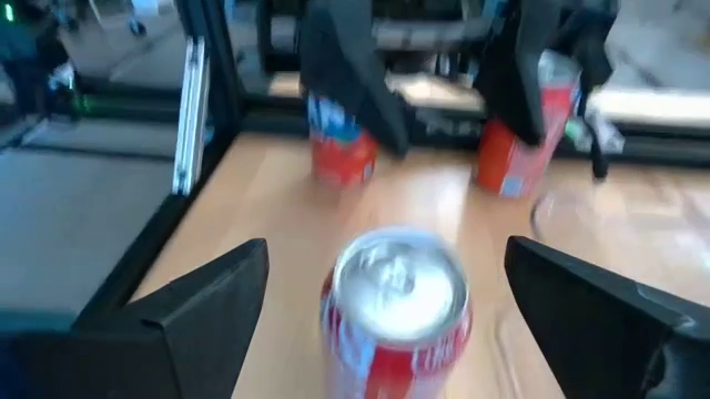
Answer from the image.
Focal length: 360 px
Say the depth of the point at x=154, y=37.
Answer: 278.8 cm.
Looking at this photo, is the point at x=520, y=37 farther from the camera than the point at x=115, y=201? Yes or no?
Answer: No.
How far is the point at x=30, y=92 from me, looking through this camera?
Answer: 43.4 cm.
Let me check the distance from the point at x=475, y=304 to the point at x=520, y=37.
Answer: 18.5 cm.
If I'm looking through this camera, how far away is the point at x=414, y=152?
Answer: 41.3 cm.
So how far away from us is the point at x=325, y=39 in this picture?
Answer: 16.9 cm.
Depth to the point at x=475, y=304, please.
Answer: 27.3 cm.
what is distance between the point at x=414, y=152 and the point at x=30, y=92
Answer: 46.9 cm.
